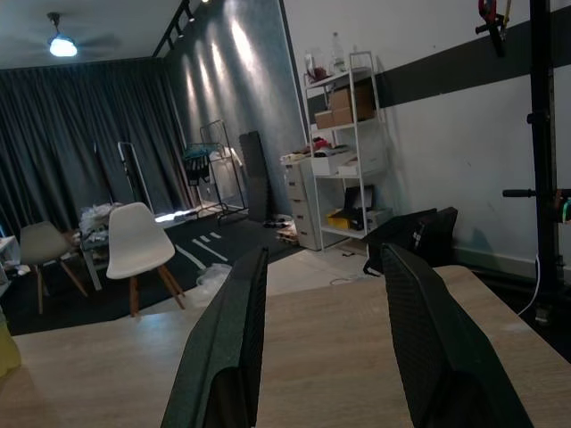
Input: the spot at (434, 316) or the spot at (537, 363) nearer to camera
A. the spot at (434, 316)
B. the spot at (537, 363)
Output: A
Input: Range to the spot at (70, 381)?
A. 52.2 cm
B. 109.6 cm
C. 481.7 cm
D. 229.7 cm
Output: A
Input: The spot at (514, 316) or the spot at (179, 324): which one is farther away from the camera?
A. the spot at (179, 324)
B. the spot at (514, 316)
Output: A
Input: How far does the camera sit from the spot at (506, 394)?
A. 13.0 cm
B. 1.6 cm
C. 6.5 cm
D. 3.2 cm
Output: C
